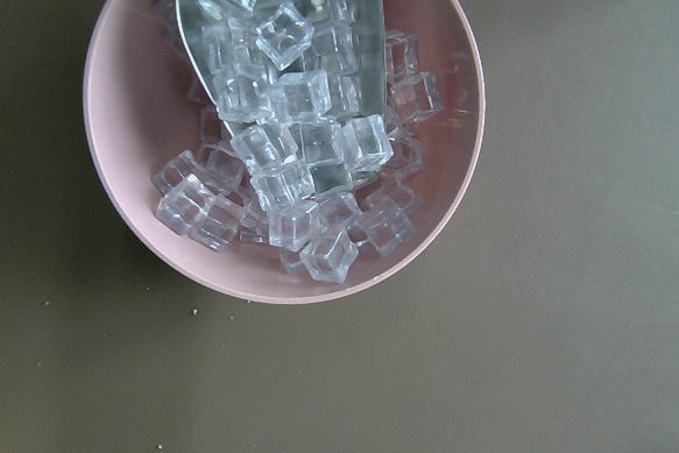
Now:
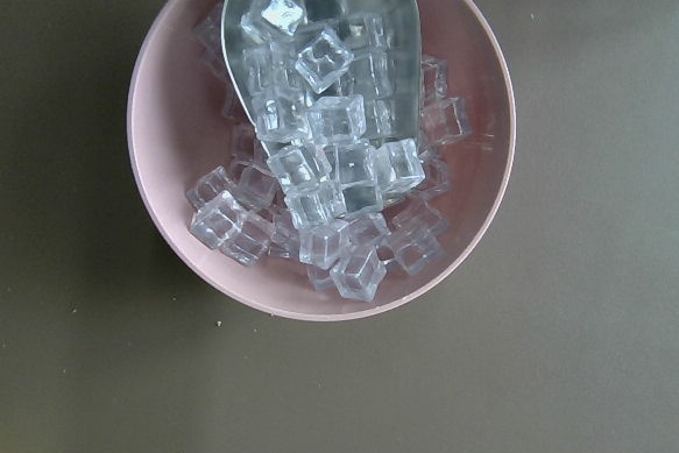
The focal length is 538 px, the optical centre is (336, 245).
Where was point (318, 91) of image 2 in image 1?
[280, 67]
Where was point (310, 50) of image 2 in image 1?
[270, 25]
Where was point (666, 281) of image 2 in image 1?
[649, 256]
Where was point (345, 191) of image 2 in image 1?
[313, 171]
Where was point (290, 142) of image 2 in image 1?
[255, 122]
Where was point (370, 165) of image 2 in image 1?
[337, 143]
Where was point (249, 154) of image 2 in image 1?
[217, 136]
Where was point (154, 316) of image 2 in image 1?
[129, 306]
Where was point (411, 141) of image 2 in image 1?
[379, 117]
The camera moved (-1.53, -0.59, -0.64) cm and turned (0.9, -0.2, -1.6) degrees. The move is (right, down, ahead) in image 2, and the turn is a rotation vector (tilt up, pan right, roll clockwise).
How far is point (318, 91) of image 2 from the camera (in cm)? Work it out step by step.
In image 1: (280, 67)
Lens distortion: small
Without the rotation = (280, 67) rotated by (-0.9, 0.2, 1.6) degrees = (287, 75)
Parallax in x = 287 − 318 = -31 px
Pixels from centre = 287 − 336 = -49 px
Depth = (focal length × move right − pixels from centre × move ahead) / parallax = (538 × (-1.53) − (-49) × (-0.64)) / (-31) = (-823.14 − 31.36) / (-31) = -854.5 / (-31) = 27.6 cm
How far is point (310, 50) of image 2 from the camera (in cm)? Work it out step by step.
In image 1: (270, 25)
Lens distortion: small
Without the rotation = (270, 25) rotated by (-0.9, 0.2, 1.6) degrees = (278, 33)
Parallax in x = 278 − 310 = -32 px
Pixels from centre = 278 − 336 = -58 px
Depth = (focal length × move right − pixels from centre × move ahead) / parallax = (538 × (-1.53) − (-58) × (-0.64)) / (-32) = (-823.14 − 37.12) / (-32) = -860.26 / (-32) = 26.9 cm
